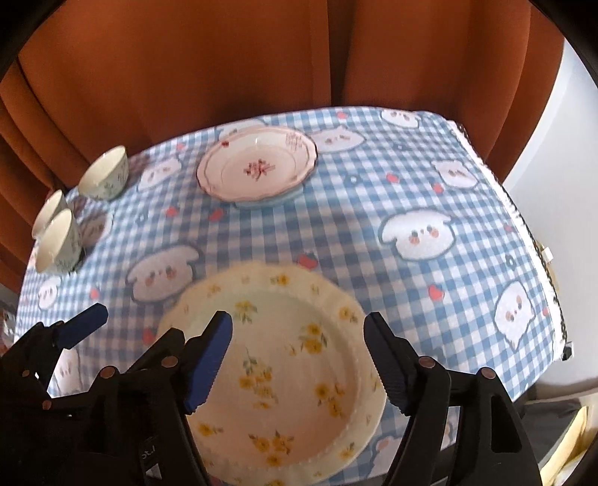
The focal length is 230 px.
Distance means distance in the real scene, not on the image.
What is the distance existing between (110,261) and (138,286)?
9.0 cm

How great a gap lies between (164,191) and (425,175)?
44.1 cm

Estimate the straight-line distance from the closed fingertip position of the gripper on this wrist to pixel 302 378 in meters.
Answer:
0.089

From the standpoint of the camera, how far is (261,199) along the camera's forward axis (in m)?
0.294

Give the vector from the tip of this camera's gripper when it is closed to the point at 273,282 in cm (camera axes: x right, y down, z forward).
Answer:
(-2.2, -1.4, 7.2)

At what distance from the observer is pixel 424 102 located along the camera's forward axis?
404 mm

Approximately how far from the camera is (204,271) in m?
0.258

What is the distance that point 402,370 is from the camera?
0.224 feet

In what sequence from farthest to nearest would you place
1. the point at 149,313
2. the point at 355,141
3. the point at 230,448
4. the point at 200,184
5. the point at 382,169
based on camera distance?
the point at 355,141 → the point at 382,169 → the point at 200,184 → the point at 149,313 → the point at 230,448

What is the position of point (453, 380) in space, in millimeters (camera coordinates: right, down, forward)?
(58, 46, 61)

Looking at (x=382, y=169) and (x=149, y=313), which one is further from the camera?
(x=382, y=169)

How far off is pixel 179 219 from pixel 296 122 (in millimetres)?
287

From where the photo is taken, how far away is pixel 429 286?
0.235 meters

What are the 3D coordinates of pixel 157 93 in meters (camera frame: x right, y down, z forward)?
(-0.273, -0.319, 0.302)

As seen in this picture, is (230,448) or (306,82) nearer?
(230,448)

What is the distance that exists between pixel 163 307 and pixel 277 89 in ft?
1.393

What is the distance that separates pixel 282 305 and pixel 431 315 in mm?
164

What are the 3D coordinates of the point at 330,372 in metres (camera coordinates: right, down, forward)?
(0.029, 0.100, 0.179)

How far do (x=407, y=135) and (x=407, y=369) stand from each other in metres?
0.465

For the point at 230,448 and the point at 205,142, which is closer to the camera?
the point at 230,448

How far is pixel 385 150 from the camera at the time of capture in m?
0.354

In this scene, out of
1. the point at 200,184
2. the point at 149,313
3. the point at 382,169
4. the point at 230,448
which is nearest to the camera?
the point at 230,448

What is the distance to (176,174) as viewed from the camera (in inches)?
13.89

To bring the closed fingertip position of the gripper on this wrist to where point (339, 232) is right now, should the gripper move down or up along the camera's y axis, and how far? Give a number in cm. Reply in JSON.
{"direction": "up", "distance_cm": 6.5}

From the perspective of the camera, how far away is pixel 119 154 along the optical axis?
321 millimetres

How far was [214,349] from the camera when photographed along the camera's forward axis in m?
0.086

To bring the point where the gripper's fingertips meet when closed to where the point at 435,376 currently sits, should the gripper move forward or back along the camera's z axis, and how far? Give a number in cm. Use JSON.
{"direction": "back", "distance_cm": 6.8}
